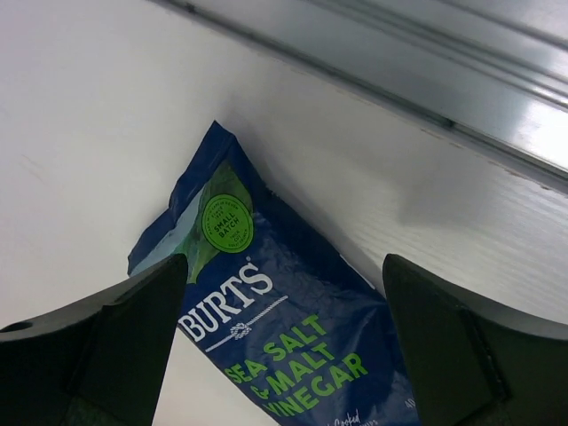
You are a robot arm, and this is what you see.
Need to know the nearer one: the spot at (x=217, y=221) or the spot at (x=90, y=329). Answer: The spot at (x=90, y=329), it seems.
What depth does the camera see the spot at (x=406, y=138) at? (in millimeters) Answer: Somewhere near 149 mm.
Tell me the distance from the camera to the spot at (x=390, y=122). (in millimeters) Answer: Roughly 149 mm.
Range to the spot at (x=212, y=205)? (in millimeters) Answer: Looks like 171 mm.
